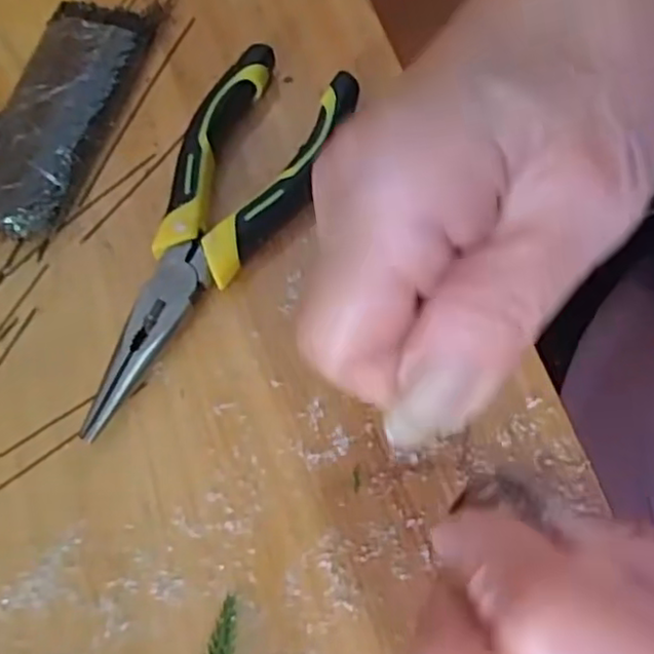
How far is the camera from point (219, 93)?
0.262m

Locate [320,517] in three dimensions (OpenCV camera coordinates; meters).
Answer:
(-0.002, 0.061, 0.225)

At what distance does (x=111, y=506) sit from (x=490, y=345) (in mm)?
146

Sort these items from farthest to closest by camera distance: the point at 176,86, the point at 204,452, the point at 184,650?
1. the point at 176,86
2. the point at 204,452
3. the point at 184,650

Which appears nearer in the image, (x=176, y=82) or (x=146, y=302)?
(x=146, y=302)

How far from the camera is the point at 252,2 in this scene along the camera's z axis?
300 mm

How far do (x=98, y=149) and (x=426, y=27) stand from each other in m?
0.298

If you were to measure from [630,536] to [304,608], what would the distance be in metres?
0.107

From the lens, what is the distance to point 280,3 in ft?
0.979

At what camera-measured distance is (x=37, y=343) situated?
0.810 ft

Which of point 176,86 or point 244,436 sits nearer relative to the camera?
point 244,436

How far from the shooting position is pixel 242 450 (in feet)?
0.763

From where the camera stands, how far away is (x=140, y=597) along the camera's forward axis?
0.714 feet

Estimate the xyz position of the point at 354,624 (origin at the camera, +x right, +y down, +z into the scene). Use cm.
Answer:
(0.8, 9.0, 21.4)

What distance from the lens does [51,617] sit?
0.215 metres

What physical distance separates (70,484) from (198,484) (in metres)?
0.043

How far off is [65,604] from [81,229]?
132 millimetres

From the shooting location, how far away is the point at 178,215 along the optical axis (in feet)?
0.801

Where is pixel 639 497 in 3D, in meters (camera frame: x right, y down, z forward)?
(0.123, 0.067, 0.277)

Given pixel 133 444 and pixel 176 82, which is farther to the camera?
pixel 176 82

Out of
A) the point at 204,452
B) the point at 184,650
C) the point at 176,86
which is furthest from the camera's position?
the point at 176,86

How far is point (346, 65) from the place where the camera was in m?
0.287
